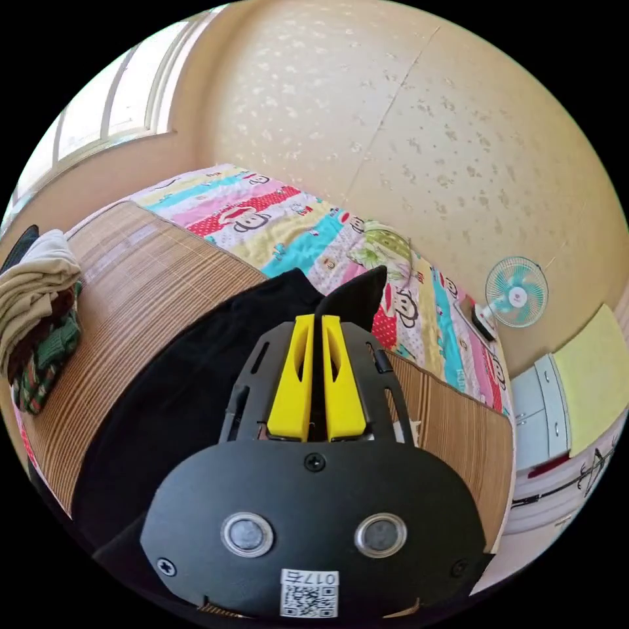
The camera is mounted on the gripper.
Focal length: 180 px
Does the camera see point 381,218 at a greater distance than the colourful cartoon-print sheet seen at 295,229? True or false?

true

Find how much deeper point 271,189 is than the black pants seen at 196,386 in this image. Tell me briefly.

I'd say 20.4 inches.

Estimate how far from the lens point 233,234 is. Tell me briefly.

It's 19.8 inches away.

Need depth of point 290,266 from the camera. Tell me briefly.

20.1 inches, roughly.

which is deeper point 189,417 or point 360,472
Tell me briefly.

The farther one is point 189,417.

please estimate depth for point 386,451
Tell me briefly.

I'd say 1.8 inches.

